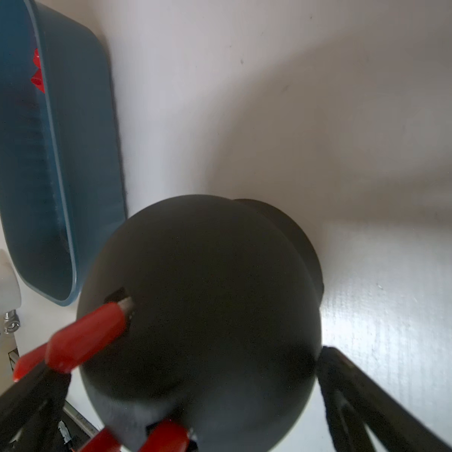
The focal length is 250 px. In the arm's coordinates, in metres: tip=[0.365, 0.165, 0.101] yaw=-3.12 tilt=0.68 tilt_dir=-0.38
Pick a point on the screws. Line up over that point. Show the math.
Screws: pixel (127, 302)
Going straight down, the gripper lands at: (191, 365)
Offset right in the image ≈ -0.018 m
Offset up in the image ≈ 0.024 m
Image right, in the arm's axes = (cos(yaw), sin(yaw)) = (cos(-3.12), sin(-3.12)) = (-1.000, -0.022)
Image up, in the arm's axes = (-sin(yaw), cos(yaw)) = (0.022, -1.000)
Move = offset right × image right + offset up × image up = -0.018 × (-1.000, -0.022) + 0.024 × (0.022, -1.000) = (0.019, -0.024) m
Goal = tip + move = (0.365, 0.165) + (0.019, -0.024) = (0.384, 0.141) m
Distance to move = √(0.019² + (-0.024)²) = 0.031 m
Lined up before the move (within 0.02 m)? 0.031 ≥ 0.02, so no
